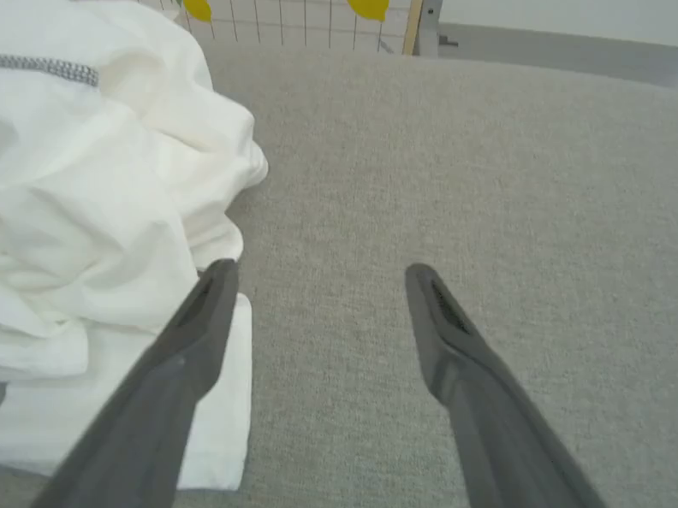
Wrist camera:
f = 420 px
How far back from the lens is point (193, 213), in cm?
19.2 centimeters.
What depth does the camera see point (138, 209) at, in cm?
16.7 centimeters.
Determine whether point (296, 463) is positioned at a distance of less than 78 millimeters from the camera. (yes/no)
No.
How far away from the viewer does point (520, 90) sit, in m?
0.339 meters.
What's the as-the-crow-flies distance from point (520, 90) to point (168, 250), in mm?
302 millimeters.
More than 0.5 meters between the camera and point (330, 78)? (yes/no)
No.
